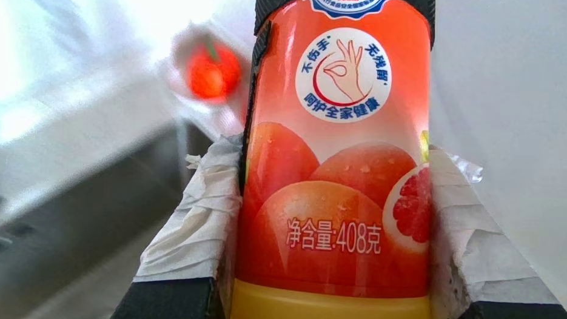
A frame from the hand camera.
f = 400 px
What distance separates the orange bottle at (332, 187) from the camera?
~9.8 centimeters
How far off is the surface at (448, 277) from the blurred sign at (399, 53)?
I can't tell, because I don't see any blurred sign.
